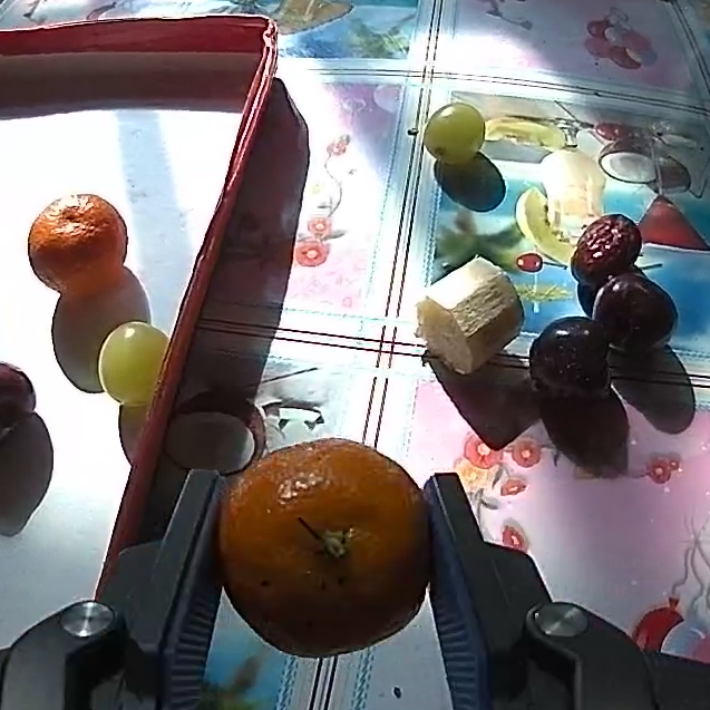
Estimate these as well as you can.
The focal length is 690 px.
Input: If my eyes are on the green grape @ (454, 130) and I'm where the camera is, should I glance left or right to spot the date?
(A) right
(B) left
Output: A
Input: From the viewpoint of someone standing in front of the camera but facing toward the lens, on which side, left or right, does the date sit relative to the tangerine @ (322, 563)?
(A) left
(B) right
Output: A
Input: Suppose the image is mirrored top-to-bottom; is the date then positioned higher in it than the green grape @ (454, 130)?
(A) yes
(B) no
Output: A
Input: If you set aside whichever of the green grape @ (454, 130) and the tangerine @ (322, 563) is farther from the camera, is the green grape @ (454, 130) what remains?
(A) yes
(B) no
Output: B
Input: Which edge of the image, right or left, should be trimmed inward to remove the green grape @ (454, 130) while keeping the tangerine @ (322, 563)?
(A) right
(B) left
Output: A
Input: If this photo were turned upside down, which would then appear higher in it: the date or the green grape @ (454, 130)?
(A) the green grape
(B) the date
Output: B
